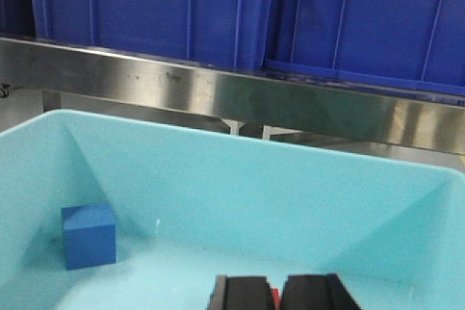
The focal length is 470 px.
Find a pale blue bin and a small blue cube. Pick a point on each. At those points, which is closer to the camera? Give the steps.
Pale blue bin: at (196, 210), depth ≈ 38.4 cm
Small blue cube: at (90, 242), depth ≈ 34.5 cm
Depths: 34.5 < 38.4
Closer: small blue cube
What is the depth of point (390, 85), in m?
0.710
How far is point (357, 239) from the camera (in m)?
0.377
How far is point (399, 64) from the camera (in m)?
0.715
